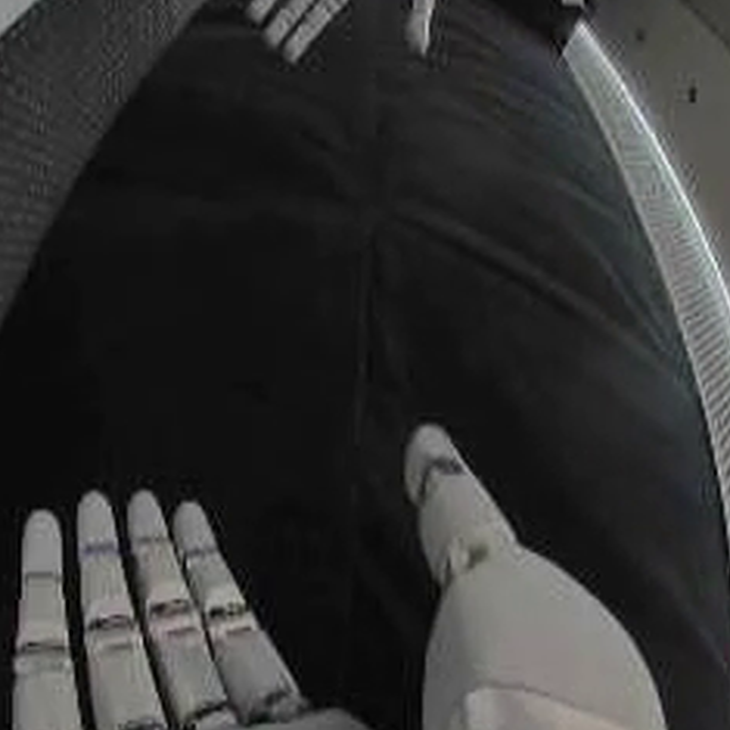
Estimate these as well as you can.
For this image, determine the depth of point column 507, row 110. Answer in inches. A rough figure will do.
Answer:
approximately 61 inches
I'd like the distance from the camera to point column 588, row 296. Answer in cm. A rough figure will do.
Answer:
approximately 116 centimetres
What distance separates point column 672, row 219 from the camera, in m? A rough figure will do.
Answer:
approximately 1.53 metres
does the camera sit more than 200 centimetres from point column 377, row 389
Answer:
no
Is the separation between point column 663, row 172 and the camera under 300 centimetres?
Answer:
yes
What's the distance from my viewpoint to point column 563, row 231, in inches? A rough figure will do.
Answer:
approximately 50 inches
